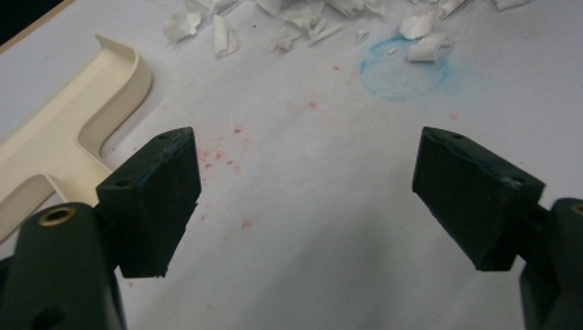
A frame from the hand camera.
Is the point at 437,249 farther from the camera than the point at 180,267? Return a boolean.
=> False
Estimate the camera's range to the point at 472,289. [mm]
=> The point at 472,289 is at a depth of 104mm.
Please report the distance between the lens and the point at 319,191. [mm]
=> The picture puts the point at 319,191 at a depth of 139mm.
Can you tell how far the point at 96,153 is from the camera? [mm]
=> The distance between the lens and the point at 96,153 is 190mm.
